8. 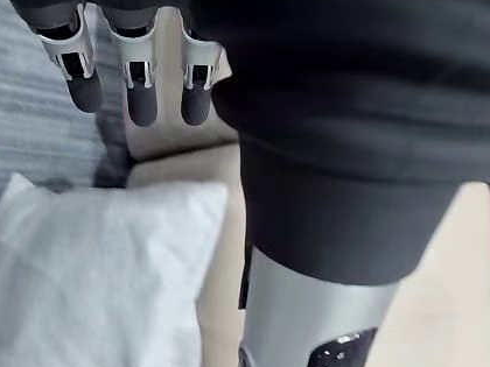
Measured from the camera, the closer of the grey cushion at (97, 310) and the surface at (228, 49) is the surface at (228, 49).
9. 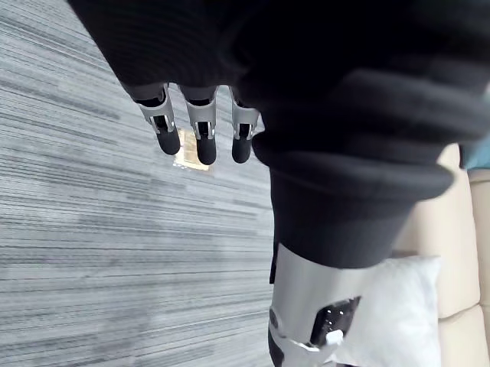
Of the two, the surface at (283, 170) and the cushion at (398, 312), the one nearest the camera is the surface at (283, 170).
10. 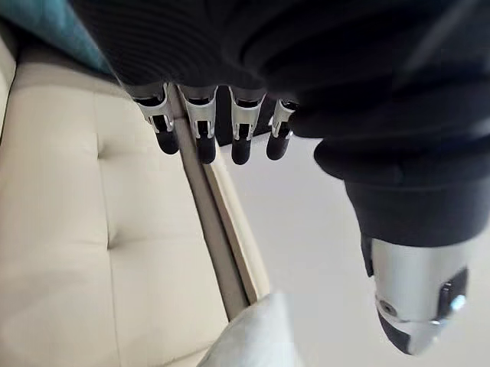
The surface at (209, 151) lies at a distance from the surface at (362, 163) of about 6 inches.
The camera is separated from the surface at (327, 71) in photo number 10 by 2 inches.
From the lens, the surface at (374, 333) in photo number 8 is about 3 inches away.
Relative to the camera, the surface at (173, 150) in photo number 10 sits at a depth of 7 inches.
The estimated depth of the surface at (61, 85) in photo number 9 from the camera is 19 inches.
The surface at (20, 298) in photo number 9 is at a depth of 16 inches.
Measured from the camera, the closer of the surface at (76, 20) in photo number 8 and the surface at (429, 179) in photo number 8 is the surface at (429, 179) in photo number 8.
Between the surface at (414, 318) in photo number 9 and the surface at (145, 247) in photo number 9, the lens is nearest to the surface at (145, 247) in photo number 9.
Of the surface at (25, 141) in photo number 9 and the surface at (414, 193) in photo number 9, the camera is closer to the surface at (414, 193) in photo number 9.
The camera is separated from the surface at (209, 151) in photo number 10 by 8 inches.
